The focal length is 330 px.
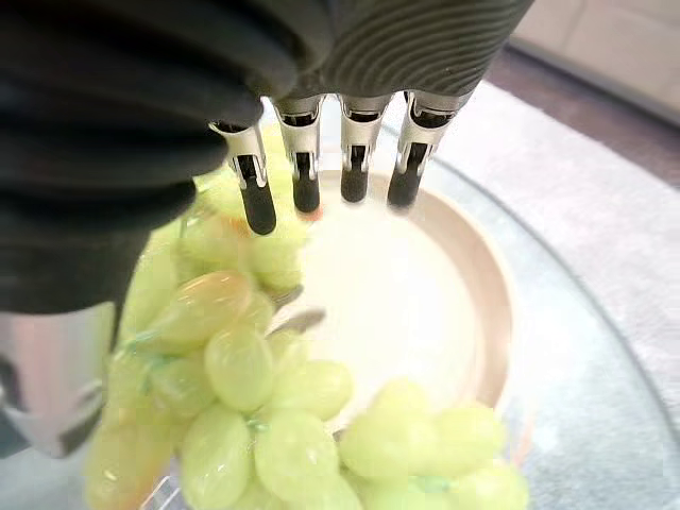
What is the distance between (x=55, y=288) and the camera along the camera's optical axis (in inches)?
2.43

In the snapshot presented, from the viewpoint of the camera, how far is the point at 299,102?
4.14 inches

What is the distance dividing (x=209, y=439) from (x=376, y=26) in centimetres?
10.3

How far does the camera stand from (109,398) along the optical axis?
9.4 centimetres

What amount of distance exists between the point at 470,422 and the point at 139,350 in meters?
0.098

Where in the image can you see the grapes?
[243, 393]

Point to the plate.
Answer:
(485, 287)

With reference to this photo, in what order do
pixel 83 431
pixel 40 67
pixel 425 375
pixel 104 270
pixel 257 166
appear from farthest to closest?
pixel 425 375 → pixel 257 166 → pixel 83 431 → pixel 104 270 → pixel 40 67

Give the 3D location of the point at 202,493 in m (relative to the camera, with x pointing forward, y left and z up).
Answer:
(0.085, 0.031, -0.056)

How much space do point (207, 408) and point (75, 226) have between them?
0.061 meters

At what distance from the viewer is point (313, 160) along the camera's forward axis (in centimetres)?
13.5

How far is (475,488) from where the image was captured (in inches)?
3.50

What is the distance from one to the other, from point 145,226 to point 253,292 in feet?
0.225

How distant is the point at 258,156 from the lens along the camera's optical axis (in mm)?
122

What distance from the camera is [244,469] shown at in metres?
0.086

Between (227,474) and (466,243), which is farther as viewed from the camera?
(466,243)

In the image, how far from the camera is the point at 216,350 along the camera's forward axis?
9.5cm

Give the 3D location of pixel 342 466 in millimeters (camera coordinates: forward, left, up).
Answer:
(96, -5, -55)

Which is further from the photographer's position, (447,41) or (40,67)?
(447,41)
